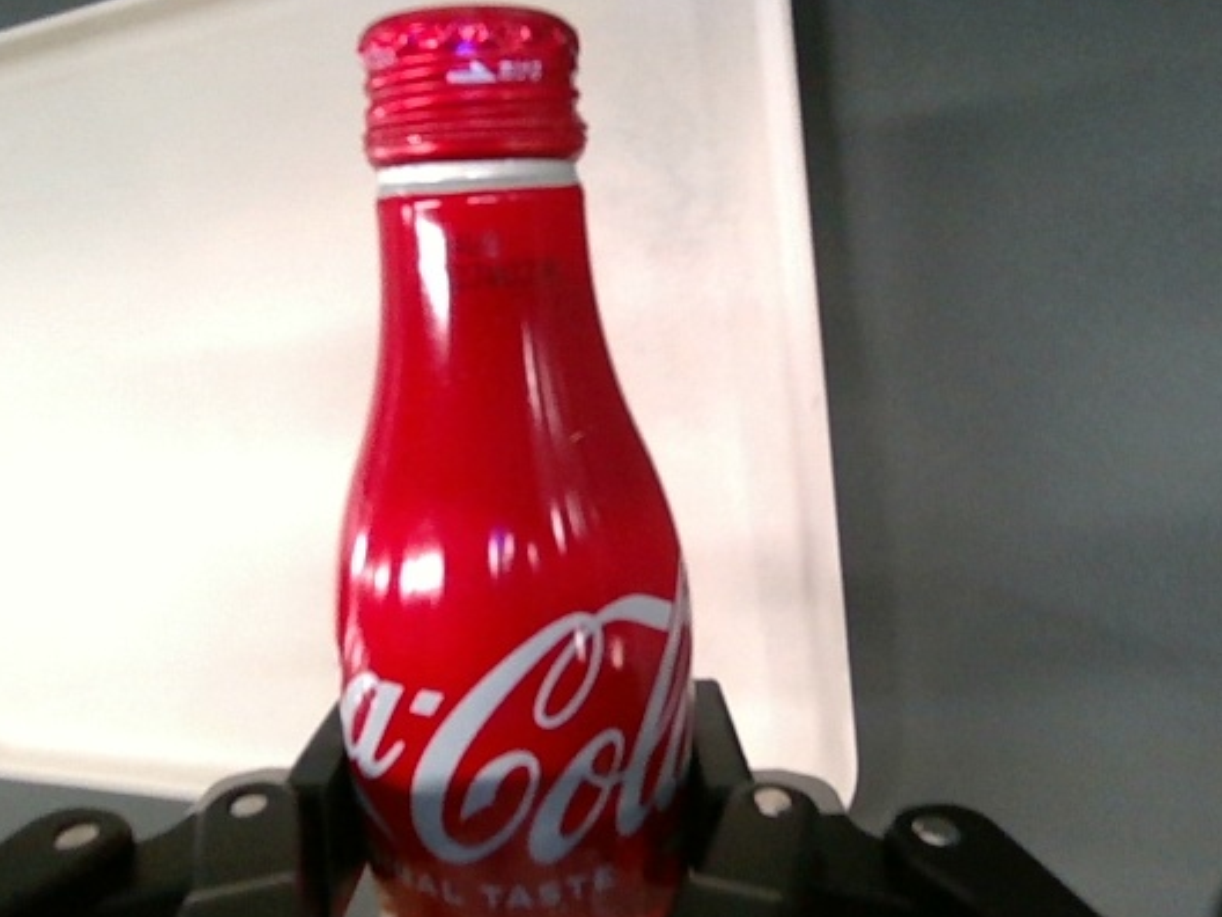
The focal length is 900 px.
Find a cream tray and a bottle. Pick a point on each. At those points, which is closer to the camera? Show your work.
Cream tray: at (109, 369), depth ≈ 29.5 cm
Bottle: at (510, 556), depth ≈ 10.5 cm
Comparison: 10.5 < 29.5
Answer: bottle
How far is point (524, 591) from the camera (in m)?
0.10
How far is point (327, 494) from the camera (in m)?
0.28
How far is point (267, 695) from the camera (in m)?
0.31
